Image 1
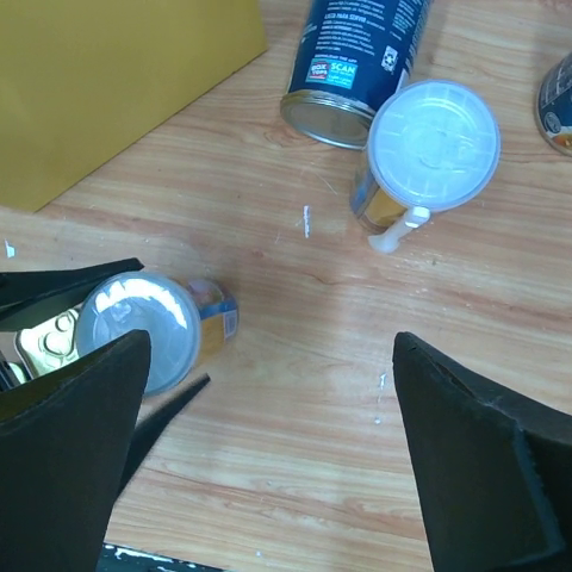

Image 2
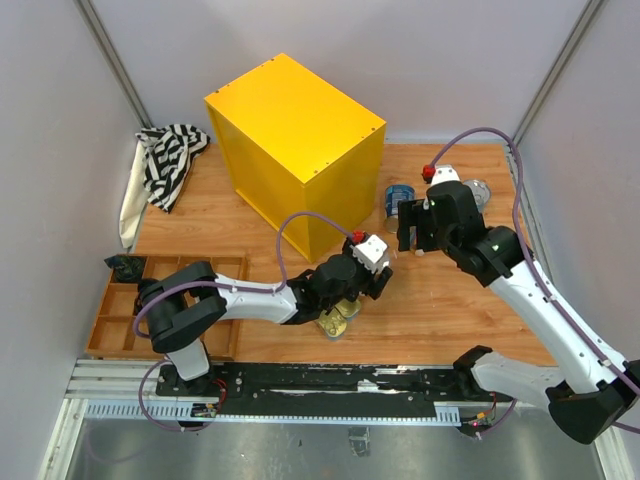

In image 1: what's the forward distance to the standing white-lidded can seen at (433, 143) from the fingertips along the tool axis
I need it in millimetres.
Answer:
124 millimetres
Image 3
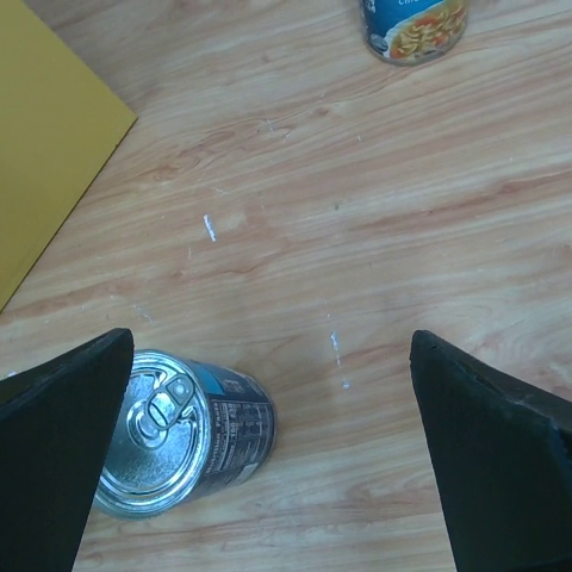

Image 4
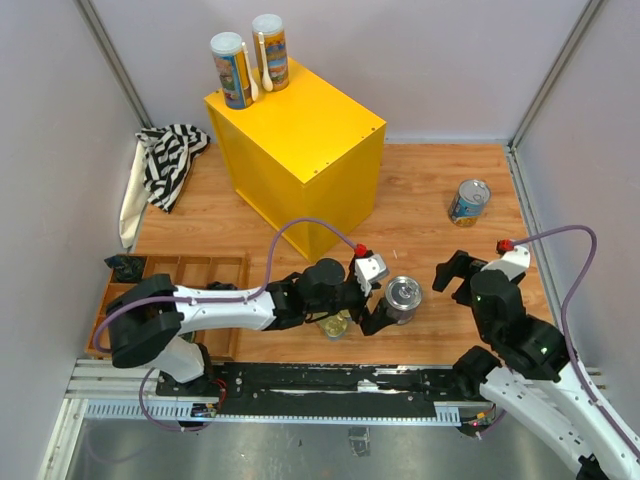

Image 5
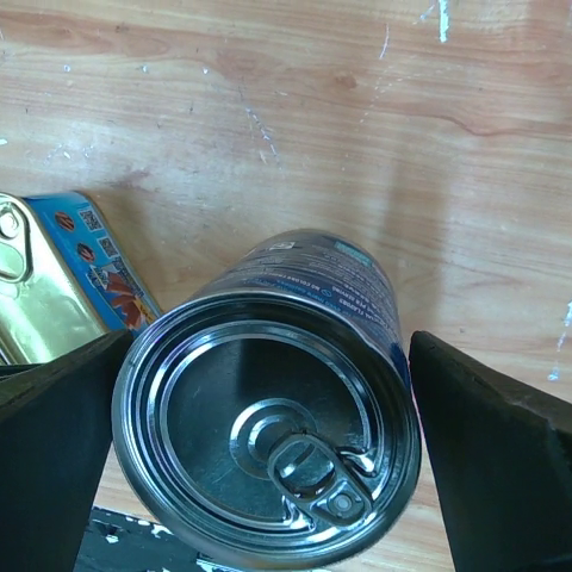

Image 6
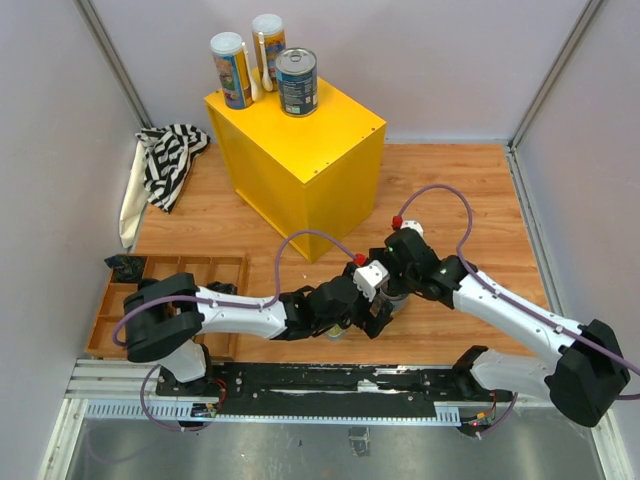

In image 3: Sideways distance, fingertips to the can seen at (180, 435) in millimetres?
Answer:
49 millimetres to the left
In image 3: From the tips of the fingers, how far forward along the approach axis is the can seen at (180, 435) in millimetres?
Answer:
11 millimetres
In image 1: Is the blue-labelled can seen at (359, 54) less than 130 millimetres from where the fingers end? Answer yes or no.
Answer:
no
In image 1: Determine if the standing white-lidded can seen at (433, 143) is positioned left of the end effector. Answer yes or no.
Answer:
no
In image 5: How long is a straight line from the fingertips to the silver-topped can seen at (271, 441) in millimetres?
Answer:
32 millimetres
